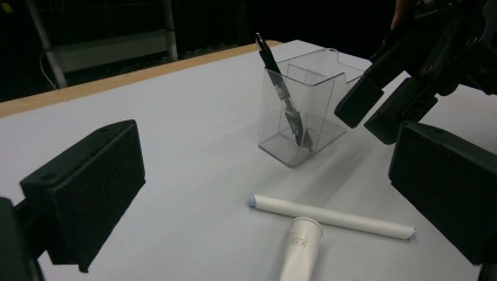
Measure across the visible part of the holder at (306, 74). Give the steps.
Real size: about 13.7 cm
Edge pixels: (305, 159), (314, 52)
Apparent size = sqrt((314 - 305)^2 + (159 - 52)^2) = 107 px
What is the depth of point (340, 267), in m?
0.200
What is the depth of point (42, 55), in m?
1.404
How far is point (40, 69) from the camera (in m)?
1.426
